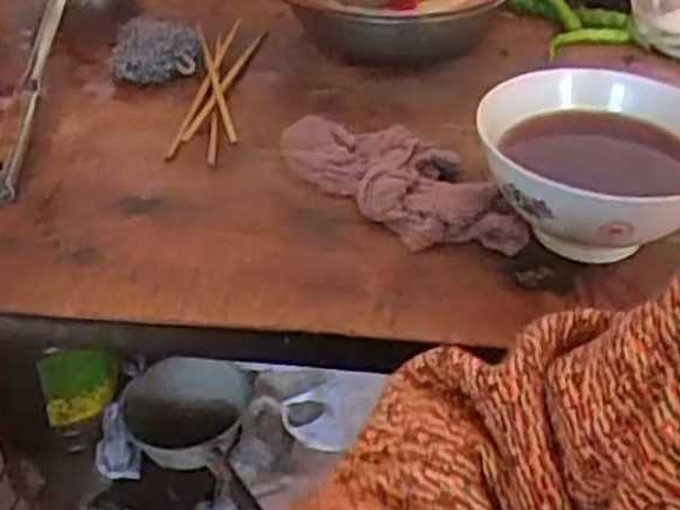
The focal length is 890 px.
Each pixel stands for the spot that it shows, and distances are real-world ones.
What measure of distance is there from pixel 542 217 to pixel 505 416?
10.87 inches

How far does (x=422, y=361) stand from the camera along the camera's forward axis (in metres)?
0.37

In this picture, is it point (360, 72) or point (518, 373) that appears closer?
point (518, 373)

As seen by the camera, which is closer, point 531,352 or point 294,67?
point 531,352

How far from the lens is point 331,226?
653 millimetres

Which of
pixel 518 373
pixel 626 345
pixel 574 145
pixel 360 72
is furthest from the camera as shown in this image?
pixel 360 72

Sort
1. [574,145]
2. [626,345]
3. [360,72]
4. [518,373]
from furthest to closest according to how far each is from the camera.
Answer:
[360,72]
[574,145]
[518,373]
[626,345]

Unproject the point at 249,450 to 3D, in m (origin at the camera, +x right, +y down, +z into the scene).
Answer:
(-0.118, 0.256, 1.169)

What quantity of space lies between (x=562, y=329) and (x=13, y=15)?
737mm

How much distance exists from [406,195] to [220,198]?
0.470 feet

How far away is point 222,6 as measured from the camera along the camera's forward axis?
37.02 inches

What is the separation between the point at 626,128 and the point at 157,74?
39.9cm

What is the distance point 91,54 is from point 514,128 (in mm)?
453

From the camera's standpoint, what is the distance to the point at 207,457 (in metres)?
1.15

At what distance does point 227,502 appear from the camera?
3.589 ft

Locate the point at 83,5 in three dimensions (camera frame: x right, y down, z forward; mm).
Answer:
(-257, -250, 896)

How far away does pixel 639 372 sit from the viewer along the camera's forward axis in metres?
0.28

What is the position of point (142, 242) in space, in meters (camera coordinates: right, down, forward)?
(-0.142, -0.009, 0.644)

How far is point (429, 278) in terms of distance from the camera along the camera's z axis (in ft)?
1.99

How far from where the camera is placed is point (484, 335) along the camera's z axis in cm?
57.2

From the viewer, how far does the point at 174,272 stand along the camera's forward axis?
62.3 centimetres

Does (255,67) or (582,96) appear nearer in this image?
(582,96)

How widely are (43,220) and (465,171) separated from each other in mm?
321
